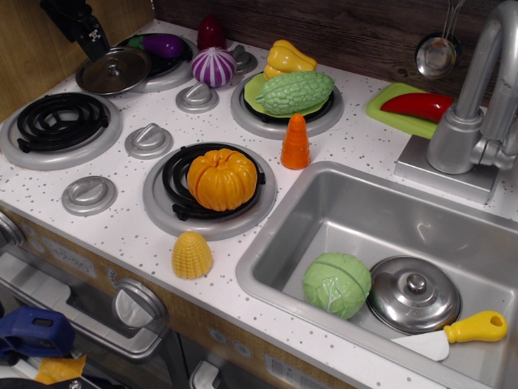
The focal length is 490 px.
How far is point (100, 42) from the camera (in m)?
0.546
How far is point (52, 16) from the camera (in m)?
0.551
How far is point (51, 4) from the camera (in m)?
0.517
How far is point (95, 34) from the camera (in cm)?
51.4
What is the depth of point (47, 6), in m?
0.545
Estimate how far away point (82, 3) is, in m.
0.508
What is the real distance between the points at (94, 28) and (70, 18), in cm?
3.9
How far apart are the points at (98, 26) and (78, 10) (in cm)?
2.5
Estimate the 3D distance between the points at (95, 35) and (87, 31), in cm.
0.9
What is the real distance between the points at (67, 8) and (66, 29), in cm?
6.9
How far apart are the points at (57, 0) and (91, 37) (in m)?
0.047
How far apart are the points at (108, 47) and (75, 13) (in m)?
0.059
